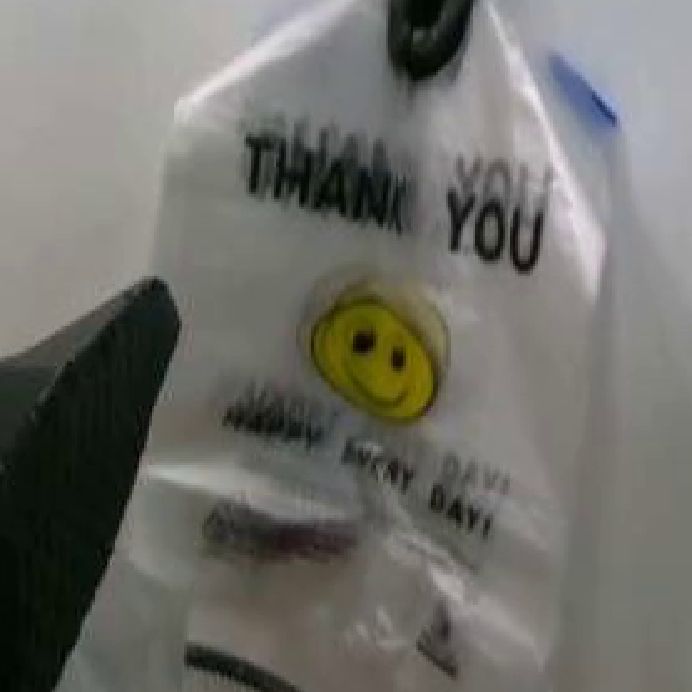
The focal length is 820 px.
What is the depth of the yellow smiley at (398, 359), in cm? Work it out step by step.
Actual size ~ 9.8 cm
Endpoints: (325, 315), (440, 385)
Size in pixels = sqrt((440 - 325)**2 + (385 - 315)**2) = 135 px
Distance from the camera = focal length * actual size / size in pixels = 820 * 9.8 / 135 = 59.5 cm
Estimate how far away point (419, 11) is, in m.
0.547
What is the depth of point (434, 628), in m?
0.534
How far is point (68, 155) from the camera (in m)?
0.688
